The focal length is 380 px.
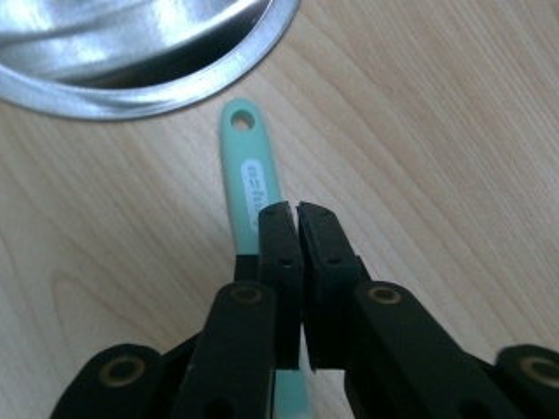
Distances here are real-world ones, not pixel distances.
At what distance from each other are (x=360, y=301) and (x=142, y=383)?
39 mm

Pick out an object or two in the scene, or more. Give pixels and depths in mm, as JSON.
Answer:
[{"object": "mint-green handle", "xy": [250, 175], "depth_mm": 127}]

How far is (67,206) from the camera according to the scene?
0.12 meters

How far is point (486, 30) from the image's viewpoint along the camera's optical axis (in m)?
0.16

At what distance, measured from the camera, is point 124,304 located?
119 mm

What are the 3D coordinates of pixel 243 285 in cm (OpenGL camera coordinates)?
(-0.7, -1.5, -7.3)

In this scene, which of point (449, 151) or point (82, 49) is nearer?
point (82, 49)

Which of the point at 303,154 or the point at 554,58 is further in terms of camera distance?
the point at 554,58

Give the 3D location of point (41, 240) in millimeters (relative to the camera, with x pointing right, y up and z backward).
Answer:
(-76, -10, -117)

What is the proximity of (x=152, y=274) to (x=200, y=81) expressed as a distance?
0.223 feet

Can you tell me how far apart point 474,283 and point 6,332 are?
0.525 ft

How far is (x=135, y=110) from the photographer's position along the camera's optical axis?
0.13 metres

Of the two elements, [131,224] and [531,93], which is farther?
[531,93]

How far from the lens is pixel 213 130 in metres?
0.13

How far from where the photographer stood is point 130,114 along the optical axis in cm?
12.5

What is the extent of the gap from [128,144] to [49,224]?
0.118ft

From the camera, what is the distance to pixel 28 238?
11.6 cm

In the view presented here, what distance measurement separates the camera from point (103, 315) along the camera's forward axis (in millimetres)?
118
